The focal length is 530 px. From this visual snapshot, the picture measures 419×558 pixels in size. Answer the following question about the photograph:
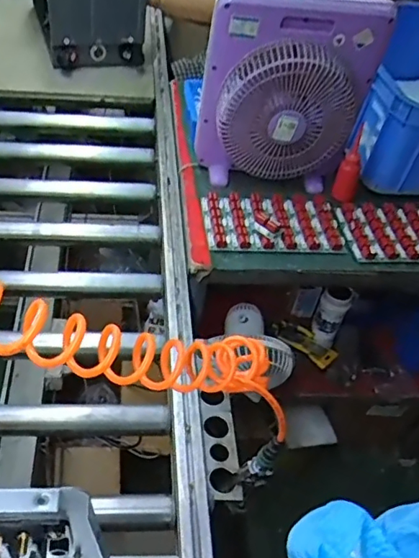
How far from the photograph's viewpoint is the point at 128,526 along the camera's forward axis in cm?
67.8

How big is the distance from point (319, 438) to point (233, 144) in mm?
776

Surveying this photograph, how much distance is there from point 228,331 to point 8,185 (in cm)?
57.5

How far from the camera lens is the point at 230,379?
0.64 metres

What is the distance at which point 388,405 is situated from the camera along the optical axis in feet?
4.50

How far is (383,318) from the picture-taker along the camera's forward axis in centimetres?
136.9

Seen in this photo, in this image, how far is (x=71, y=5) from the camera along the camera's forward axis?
4.633 feet

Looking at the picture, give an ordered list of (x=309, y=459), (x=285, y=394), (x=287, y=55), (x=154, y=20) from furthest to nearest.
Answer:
(x=154, y=20)
(x=309, y=459)
(x=285, y=394)
(x=287, y=55)

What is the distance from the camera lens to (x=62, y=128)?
4.526ft

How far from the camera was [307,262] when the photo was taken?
3.380 feet

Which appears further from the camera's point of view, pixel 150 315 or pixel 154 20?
pixel 154 20

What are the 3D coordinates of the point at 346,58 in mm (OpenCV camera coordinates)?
(242, -390, 1049)

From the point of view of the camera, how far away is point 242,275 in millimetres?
1007

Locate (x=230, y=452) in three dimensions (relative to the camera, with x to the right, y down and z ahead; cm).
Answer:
(3.2, 26.0, 77.3)

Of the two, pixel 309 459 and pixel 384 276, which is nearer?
pixel 384 276

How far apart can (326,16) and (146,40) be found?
0.81 m

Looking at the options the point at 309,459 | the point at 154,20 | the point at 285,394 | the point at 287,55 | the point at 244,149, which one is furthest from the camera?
the point at 154,20

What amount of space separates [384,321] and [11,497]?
1220 millimetres

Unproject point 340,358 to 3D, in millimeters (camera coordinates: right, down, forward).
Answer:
(318, 200, 1323)

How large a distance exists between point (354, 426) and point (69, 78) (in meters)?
1.22

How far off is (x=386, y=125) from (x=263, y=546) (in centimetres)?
99.9

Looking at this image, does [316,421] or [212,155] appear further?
[316,421]

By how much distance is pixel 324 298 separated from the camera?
1.31m
